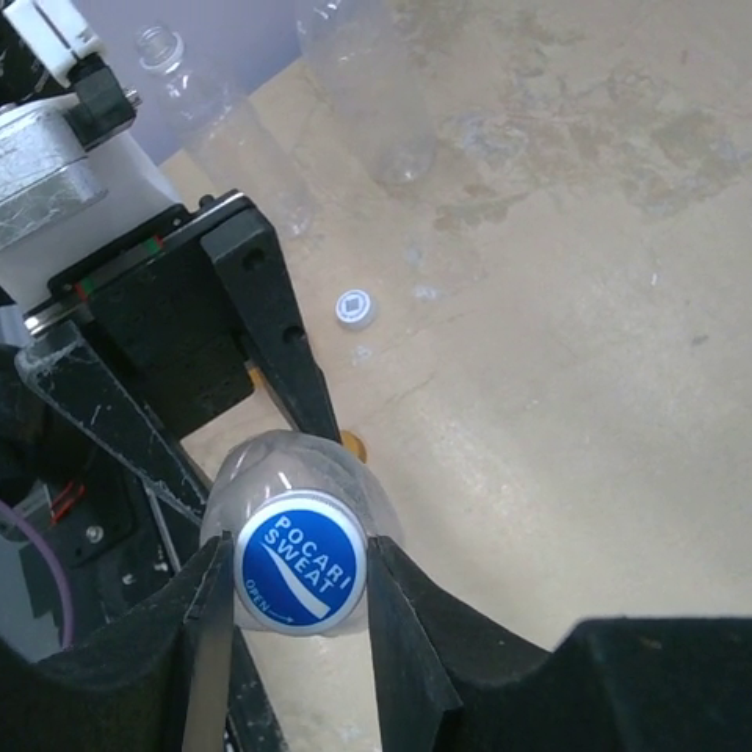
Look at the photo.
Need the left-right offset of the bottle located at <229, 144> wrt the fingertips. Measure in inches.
About 2.1 inches to the left, I think.
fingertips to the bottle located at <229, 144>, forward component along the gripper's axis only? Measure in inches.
The bottle located at <229, 144>: 16.3 inches.
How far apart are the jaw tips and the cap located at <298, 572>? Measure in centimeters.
approx 0.9 centimeters
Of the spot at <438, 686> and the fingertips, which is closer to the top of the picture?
The fingertips are nearer the top of the picture than the spot at <438, 686>.
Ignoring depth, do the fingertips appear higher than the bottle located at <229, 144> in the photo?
No.
